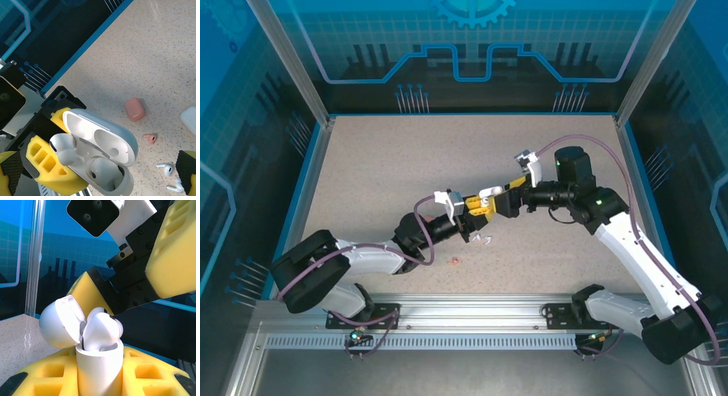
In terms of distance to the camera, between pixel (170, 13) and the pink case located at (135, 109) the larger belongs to pixel (170, 13).
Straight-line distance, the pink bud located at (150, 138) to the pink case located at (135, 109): 3.2 inches.
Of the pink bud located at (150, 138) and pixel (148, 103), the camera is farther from pixel (148, 103).
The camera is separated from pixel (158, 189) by 12.1 inches.
